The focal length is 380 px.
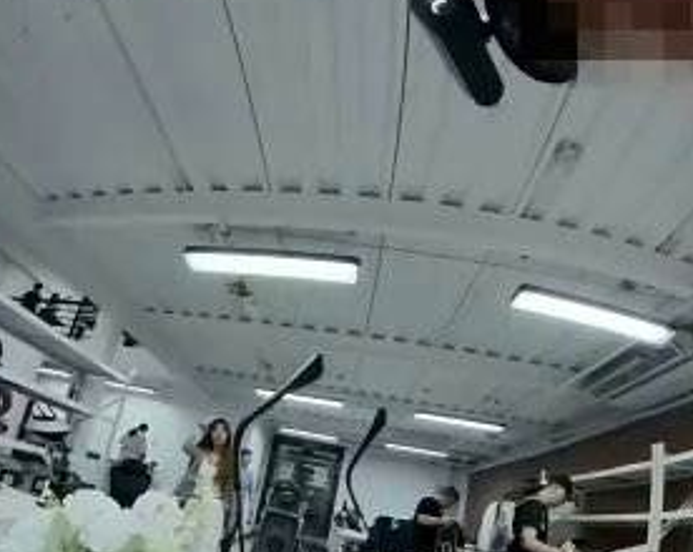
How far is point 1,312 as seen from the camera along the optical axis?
183.5cm

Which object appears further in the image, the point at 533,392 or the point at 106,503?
the point at 533,392

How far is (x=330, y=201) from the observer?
246.1 cm

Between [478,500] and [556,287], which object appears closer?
[556,287]

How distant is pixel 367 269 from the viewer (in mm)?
3175

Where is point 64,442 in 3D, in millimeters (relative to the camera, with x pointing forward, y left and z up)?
(2132, 2120, -1173)

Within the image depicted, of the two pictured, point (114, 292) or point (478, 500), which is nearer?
point (114, 292)

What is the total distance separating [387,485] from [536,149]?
13.915ft

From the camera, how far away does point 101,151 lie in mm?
2223

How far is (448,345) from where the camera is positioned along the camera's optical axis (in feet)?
13.444

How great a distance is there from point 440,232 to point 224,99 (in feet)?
4.590

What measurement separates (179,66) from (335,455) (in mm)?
4600

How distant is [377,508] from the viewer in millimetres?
4398

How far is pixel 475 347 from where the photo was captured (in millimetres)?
4049

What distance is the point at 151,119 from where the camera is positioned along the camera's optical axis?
204.4cm

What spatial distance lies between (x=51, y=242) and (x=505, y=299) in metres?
3.872

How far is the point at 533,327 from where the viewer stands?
3520 mm

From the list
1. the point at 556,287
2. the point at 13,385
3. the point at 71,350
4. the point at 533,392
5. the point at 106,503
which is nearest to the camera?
the point at 106,503

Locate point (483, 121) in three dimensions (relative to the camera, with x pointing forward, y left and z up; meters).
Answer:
(1.985, -0.693, 0.784)

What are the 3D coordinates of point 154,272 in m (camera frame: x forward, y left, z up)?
(3.453, 1.845, 0.113)

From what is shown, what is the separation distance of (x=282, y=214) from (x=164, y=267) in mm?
1638

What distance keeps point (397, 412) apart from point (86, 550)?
521.2 centimetres

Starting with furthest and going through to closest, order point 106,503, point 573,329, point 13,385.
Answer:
1. point 573,329
2. point 13,385
3. point 106,503
